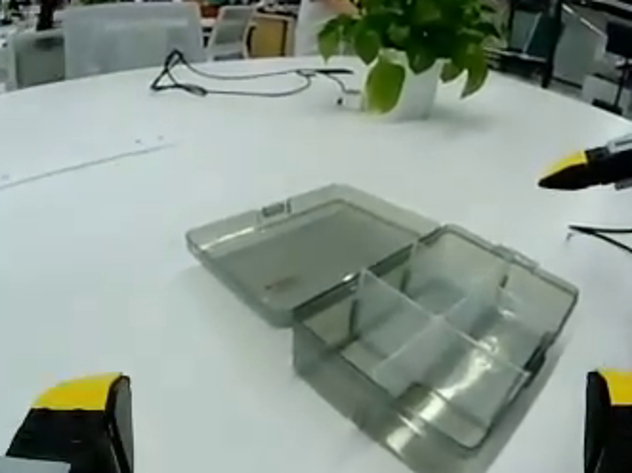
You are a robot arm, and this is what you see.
**From the camera's point of view, which is nearer: the point at x=508, y=84 or the point at x=373, y=445? Reply in plain English.**
Should be the point at x=373, y=445.

**Could you estimate how far the point at x=302, y=138 is from the camera, in millimeters? Reply in plain English.**
567 millimeters from the camera.

**Give the depth of the point at x=325, y=222 relative to the camera. [millimeters] Reply in plain English.**
324 millimeters, roughly.

**Check whether the distance from the camera to the point at x=228, y=39 is below 3600 millimeters. True or false?**
True

